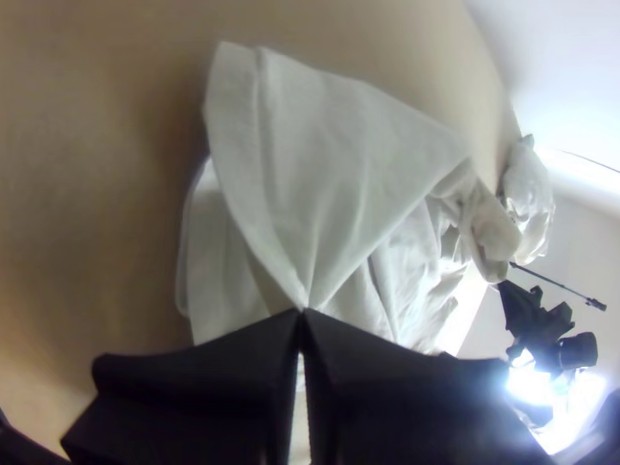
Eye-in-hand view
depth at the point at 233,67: 13.6 centimetres.
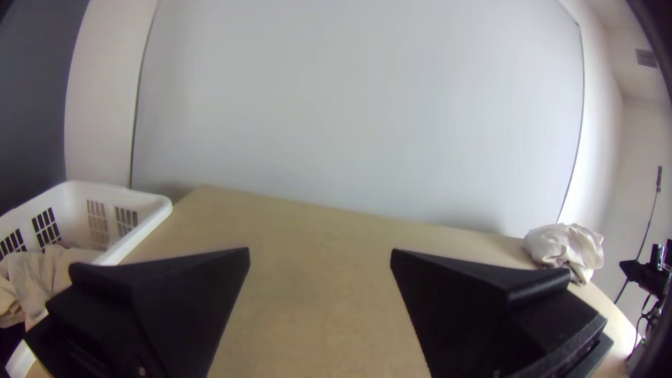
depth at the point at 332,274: 32.9 centimetres.
